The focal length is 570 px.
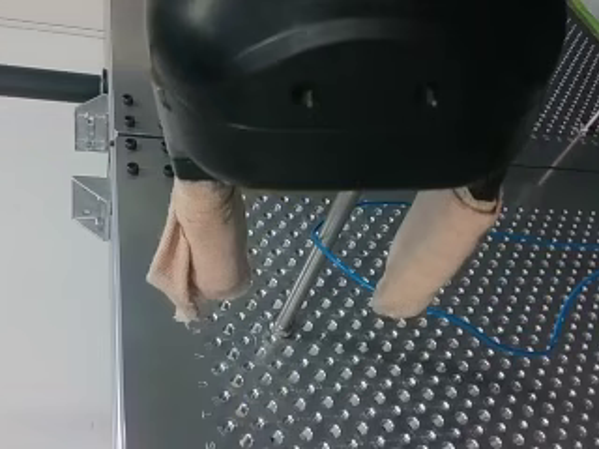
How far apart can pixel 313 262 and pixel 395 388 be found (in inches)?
4.98

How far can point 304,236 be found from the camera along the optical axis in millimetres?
483

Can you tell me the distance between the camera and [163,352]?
376 mm

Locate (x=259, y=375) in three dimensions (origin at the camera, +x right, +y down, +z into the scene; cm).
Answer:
(-2.8, 10.3, 38.5)

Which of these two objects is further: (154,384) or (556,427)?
(556,427)

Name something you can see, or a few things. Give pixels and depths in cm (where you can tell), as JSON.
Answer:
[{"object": "blue cable", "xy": [534, 352]}, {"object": "thin round steel post", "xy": [313, 260], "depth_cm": 35.3}]

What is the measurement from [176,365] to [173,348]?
0.041 feet

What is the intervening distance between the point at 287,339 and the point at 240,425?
0.247ft

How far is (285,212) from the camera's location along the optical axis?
49.6 cm

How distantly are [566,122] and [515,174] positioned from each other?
0.177 metres

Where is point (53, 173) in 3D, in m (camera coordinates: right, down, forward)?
(-0.494, -0.103, 1.141)

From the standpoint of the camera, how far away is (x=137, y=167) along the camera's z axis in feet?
1.562

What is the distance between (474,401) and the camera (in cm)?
42.3

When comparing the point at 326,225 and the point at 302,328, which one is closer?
the point at 326,225

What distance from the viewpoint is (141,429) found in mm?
338

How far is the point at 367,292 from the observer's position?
18.23 inches

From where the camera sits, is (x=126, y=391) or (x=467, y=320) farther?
(x=467, y=320)

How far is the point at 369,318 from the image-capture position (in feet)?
1.462
